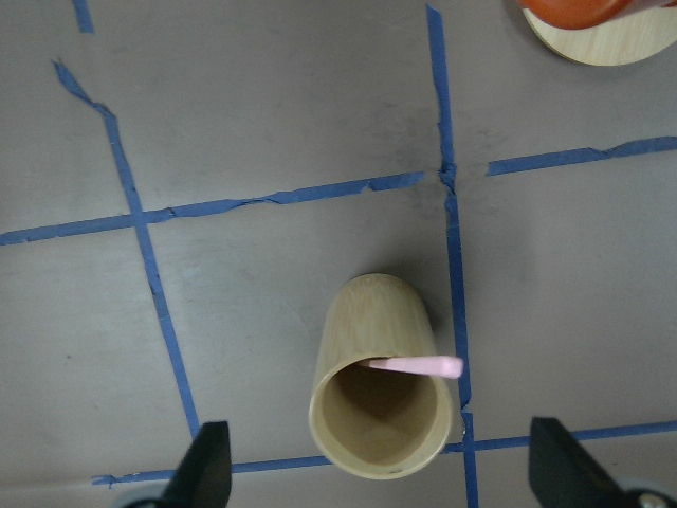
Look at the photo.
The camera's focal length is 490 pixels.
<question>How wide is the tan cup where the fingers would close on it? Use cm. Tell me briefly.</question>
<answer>Best guess: 7.9 centimeters.</answer>
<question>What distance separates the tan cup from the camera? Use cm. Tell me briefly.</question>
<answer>Close to 32.8 centimeters.</answer>
